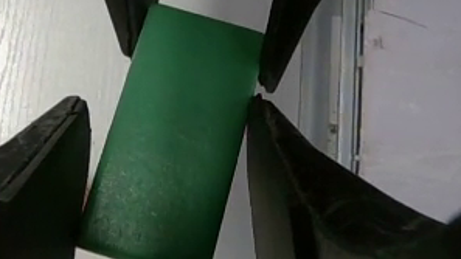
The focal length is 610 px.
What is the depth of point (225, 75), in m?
0.14
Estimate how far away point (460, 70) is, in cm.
42.7
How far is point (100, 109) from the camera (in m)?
0.39
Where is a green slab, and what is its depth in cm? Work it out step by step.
Position in the image: (169, 148)
Edge pixels: (111, 124), (237, 159)
Apparent size = sqrt((237 - 111)^2 + (159 - 124)^2) = 131 px
Real size ≈ 2.9 cm
Distance from the camera = focal length * real size / apparent size = 610 * 2.9 / 131 = 13.5 cm
